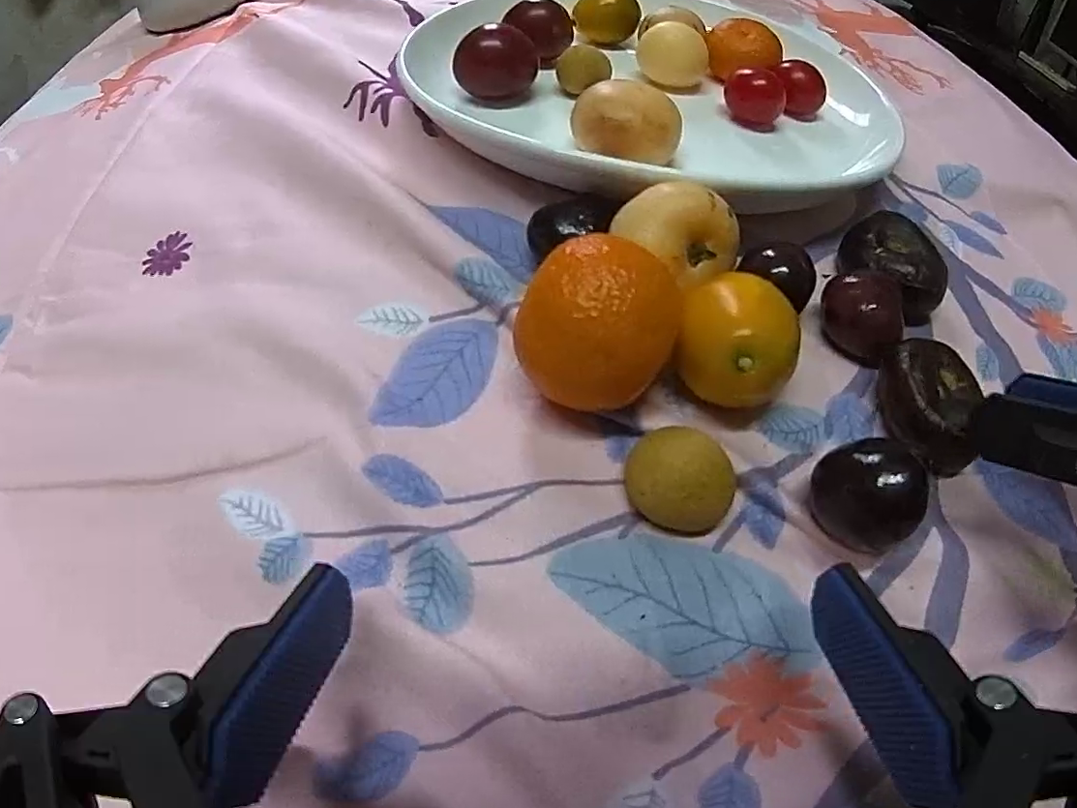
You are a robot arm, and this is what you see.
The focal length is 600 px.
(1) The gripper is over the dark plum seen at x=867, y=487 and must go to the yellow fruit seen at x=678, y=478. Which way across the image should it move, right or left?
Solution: left
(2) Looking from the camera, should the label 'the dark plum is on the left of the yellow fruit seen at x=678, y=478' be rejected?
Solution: yes
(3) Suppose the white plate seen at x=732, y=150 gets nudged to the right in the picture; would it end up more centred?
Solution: no
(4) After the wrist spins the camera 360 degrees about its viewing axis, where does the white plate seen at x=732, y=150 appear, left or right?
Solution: right
